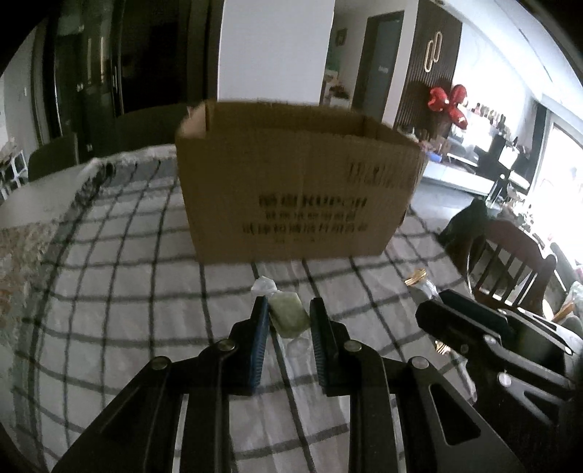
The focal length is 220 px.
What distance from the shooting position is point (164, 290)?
210mm

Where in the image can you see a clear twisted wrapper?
[288,315]

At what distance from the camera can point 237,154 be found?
0.15m

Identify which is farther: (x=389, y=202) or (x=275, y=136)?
(x=389, y=202)

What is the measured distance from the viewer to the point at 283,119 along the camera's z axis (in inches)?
10.27

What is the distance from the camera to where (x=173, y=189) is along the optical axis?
0.35m

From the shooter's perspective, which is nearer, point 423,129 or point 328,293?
point 328,293

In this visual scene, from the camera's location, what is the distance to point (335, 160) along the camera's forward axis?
167mm

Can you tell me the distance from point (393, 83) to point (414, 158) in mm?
2571

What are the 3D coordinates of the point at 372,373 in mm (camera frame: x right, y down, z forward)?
(28, 42, 63)

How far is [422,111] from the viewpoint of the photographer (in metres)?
1.81

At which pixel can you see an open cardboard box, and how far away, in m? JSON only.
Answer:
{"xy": [298, 189], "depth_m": 0.185}

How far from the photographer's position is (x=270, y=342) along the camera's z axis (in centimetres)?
18.8

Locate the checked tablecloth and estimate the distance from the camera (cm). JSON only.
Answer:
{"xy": [120, 291], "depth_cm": 19.8}

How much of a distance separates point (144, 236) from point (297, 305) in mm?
249

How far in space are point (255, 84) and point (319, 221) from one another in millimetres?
1192

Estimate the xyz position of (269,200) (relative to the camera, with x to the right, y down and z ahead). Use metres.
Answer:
(-0.017, -0.040, 0.188)

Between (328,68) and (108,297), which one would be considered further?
(328,68)

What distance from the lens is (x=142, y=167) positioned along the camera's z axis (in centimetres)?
40.5

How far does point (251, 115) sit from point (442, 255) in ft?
1.14
